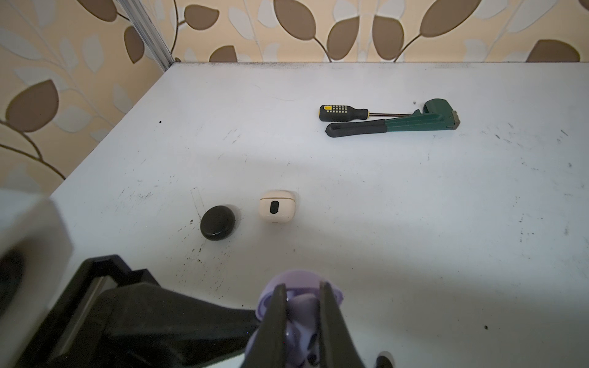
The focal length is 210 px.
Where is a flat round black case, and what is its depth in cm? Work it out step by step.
Position in the image: (218, 227)
Opposite edges: (200, 228), (235, 218)
Size in the image = sqrt((235 - 200)**2 + (228 - 218)**2) = 36 px
Physical size ~ 5.0 cm
Distance = focal length * physical size / size in the image = 210 * 5.0 / 36 = 29.2 cm
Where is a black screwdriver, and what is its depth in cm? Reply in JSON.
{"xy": [342, 113], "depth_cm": 38.3}
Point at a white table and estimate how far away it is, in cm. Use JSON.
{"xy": [414, 223], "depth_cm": 28.4}
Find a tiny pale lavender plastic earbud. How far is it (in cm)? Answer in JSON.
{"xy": [303, 309], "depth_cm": 8.7}
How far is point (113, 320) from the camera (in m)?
0.08
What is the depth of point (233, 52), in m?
0.59
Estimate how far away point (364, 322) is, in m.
0.23
